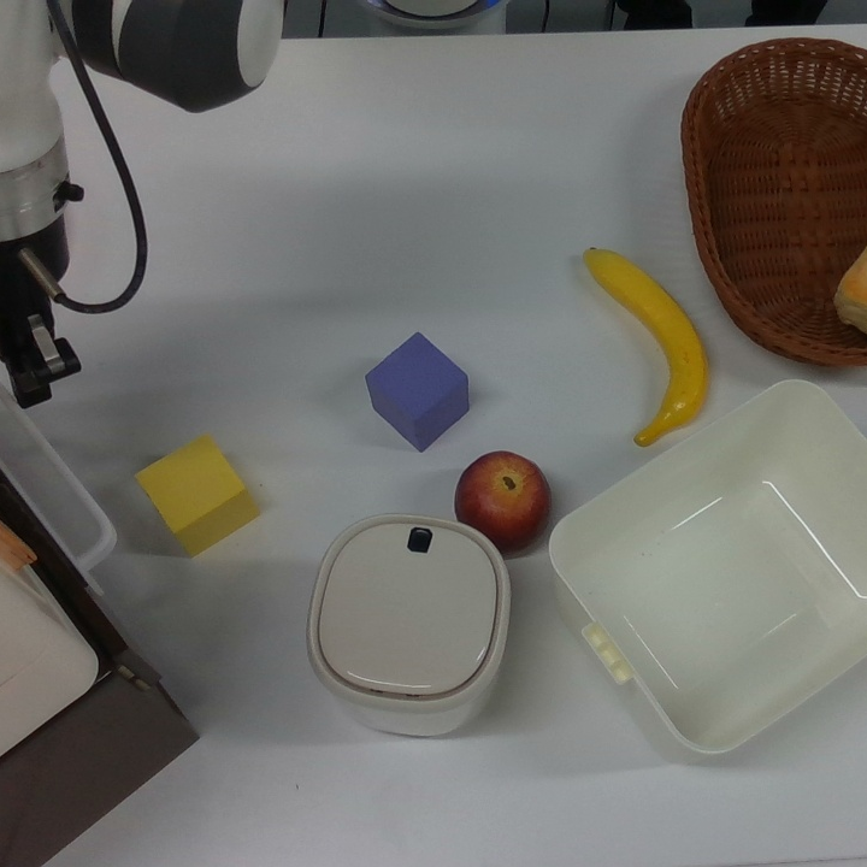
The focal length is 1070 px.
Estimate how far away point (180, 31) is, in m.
0.539
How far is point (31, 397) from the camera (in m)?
0.727
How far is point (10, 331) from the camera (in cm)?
65.9
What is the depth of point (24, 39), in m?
0.509
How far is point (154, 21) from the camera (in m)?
0.540
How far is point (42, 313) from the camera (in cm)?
64.4
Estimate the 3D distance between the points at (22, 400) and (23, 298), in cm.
13.0
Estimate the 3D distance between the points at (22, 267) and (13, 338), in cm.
6.8
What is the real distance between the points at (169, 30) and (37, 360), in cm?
23.1
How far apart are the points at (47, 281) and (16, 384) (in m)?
0.120
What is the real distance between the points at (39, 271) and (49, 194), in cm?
5.8
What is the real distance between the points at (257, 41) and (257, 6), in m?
0.017
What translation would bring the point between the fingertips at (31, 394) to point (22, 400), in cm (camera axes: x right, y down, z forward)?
-0.1, 0.5, -1.3
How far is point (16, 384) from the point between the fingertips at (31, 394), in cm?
2.7
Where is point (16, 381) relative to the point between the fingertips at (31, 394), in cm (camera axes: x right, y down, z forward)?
0.3, -0.8, -2.9
